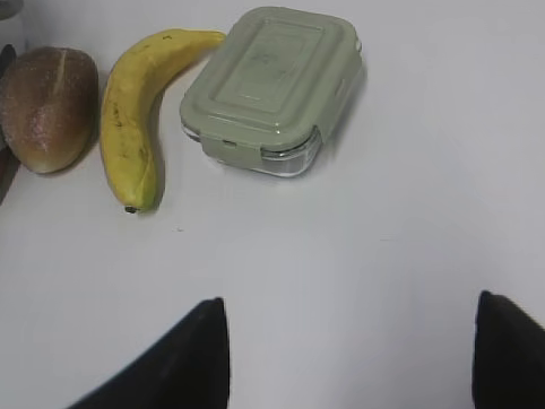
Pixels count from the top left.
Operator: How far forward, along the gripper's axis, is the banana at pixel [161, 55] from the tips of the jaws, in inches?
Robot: 15.4 inches
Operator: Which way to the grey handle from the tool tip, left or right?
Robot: left
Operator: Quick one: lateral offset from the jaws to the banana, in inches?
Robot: left 6.0 inches
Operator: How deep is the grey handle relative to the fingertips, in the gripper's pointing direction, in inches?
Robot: 14.3 inches
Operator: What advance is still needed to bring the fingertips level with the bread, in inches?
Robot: 12.8 inches
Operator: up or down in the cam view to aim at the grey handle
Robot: up
